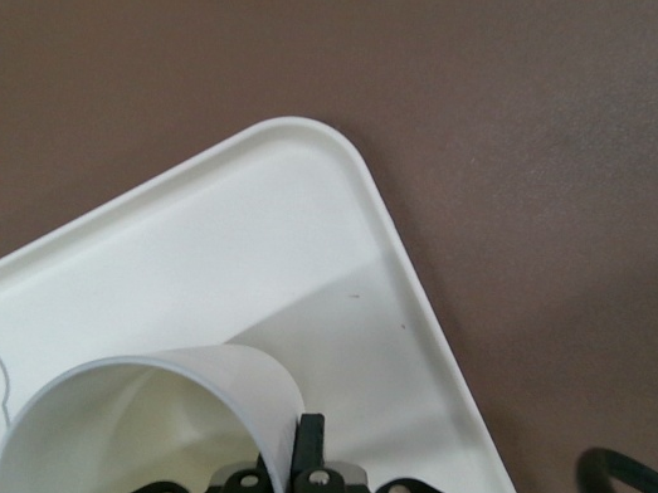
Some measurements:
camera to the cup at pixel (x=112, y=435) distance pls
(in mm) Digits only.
168

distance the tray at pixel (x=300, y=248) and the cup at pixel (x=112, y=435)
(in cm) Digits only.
9.6

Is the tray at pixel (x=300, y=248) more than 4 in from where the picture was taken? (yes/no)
Yes

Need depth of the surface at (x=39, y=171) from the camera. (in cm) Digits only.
21.9

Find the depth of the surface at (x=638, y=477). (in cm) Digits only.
17.0

